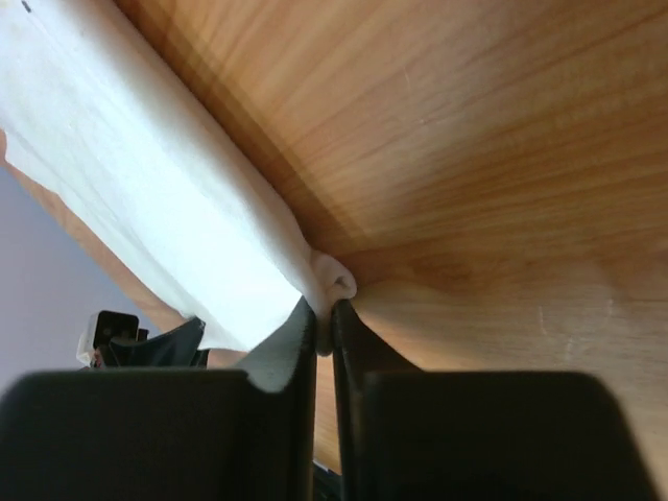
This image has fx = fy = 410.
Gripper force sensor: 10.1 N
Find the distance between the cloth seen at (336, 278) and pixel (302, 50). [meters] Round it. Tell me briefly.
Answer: ~0.07m
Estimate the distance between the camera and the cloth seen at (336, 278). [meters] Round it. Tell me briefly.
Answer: About 0.13m.
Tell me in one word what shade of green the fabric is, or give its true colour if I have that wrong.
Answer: White
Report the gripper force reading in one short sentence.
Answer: The gripper force reading is 10.1 N.
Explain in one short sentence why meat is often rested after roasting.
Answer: Resting lets the juices redistribute so the meat stays moist when cut.
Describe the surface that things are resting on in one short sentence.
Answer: It is a brown surface with a visible wood grain.
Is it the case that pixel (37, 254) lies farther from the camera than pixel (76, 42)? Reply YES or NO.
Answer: YES
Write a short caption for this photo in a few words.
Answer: Gripper pinching a cloth's edge
